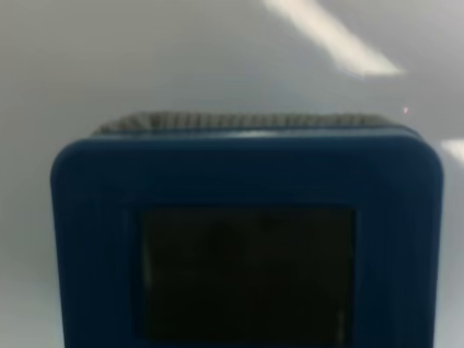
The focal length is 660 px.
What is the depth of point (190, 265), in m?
0.101
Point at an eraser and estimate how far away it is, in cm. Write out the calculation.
Pixel: (246, 329)
Endpoints: (64, 320), (433, 320)
Size in the image = 433 - 64 = 369 px
Actual size ~ 5.7 cm
Depth = focal length * actual size / size in the image = 660 * 5.7 / 369 = 10.2 cm
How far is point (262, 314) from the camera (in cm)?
10.2
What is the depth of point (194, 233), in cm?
10.0
